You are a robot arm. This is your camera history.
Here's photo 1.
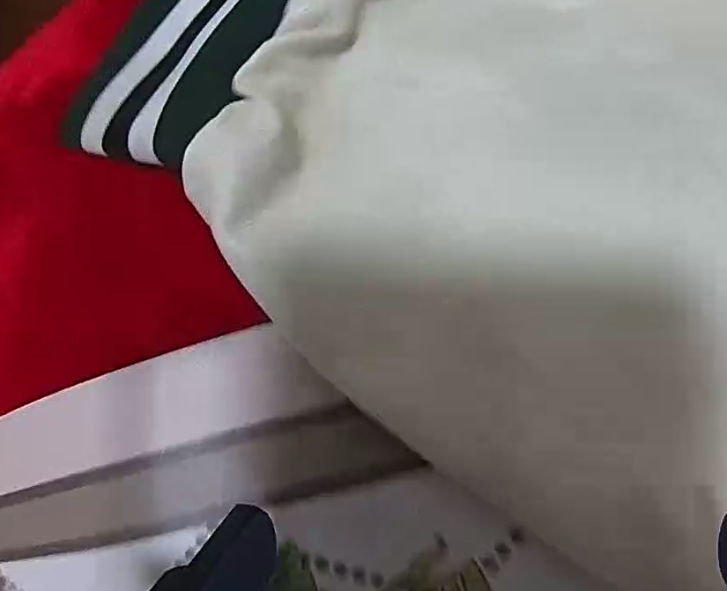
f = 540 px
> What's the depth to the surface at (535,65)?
0.163 m
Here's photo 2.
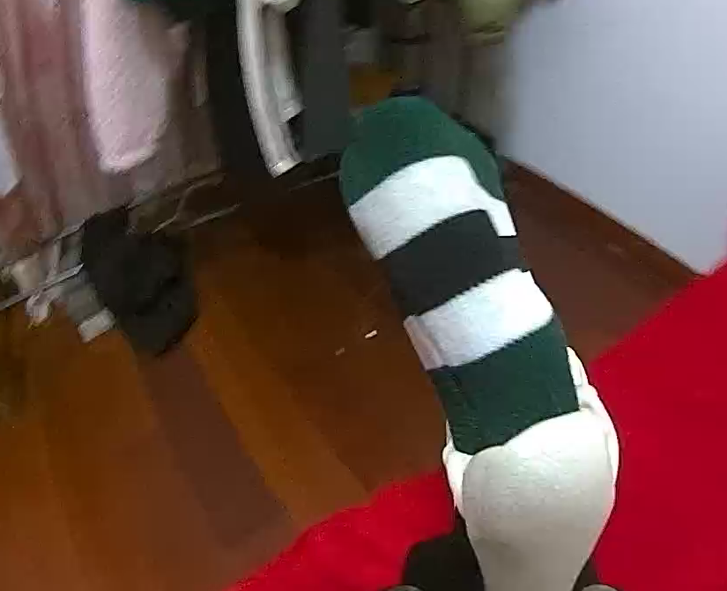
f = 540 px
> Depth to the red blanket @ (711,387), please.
0.391 m
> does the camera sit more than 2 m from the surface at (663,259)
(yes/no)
no
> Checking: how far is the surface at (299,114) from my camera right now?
1.157 m
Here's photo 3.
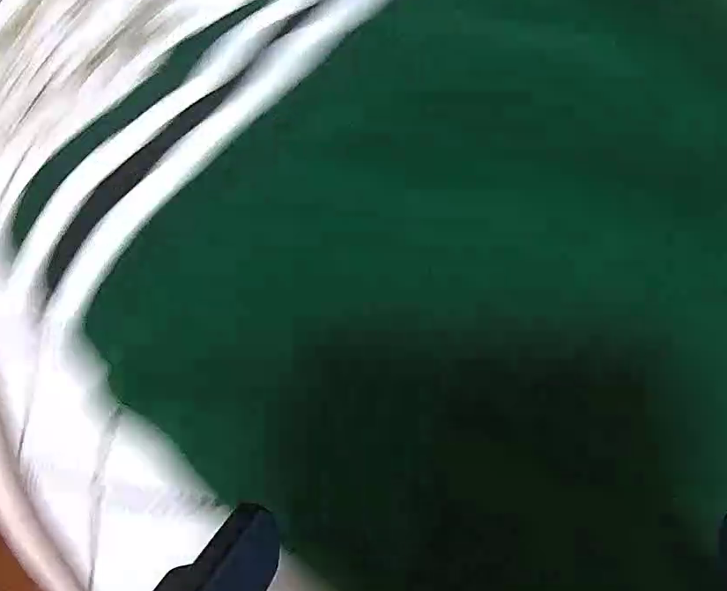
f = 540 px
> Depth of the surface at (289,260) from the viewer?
0.176 m
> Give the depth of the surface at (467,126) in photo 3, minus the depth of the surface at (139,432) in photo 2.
-0.817 m
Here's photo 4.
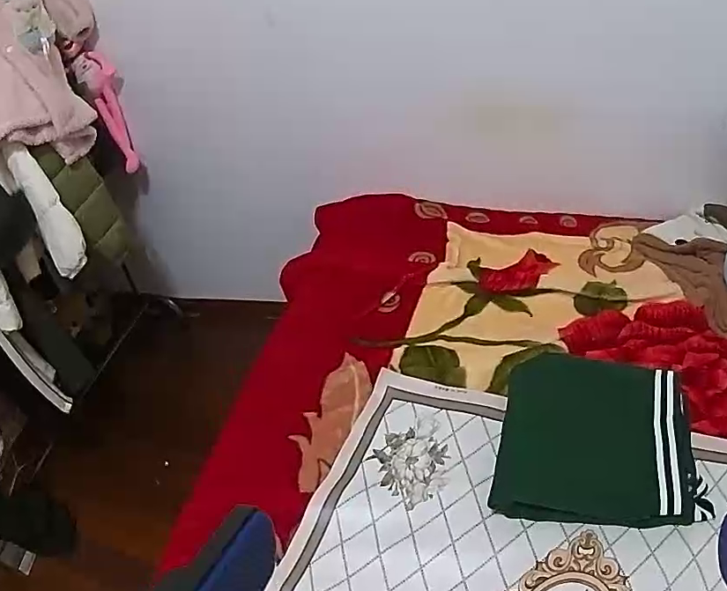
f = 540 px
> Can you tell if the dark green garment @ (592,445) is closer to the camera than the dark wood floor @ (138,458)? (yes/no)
yes
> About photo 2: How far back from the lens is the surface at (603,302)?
1.227 m
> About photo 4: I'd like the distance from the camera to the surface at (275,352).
1.099 m
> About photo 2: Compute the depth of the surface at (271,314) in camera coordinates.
1.223 m
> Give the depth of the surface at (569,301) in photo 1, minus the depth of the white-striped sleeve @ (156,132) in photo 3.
-0.067 m
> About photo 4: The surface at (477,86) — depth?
1.256 m
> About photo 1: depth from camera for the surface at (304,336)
0.161 m
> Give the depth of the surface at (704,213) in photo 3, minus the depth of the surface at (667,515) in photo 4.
-0.492 m
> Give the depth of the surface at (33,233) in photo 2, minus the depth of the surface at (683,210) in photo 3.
1.082 m
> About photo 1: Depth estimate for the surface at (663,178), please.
0.147 m
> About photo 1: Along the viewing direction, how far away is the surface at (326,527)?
0.147 m
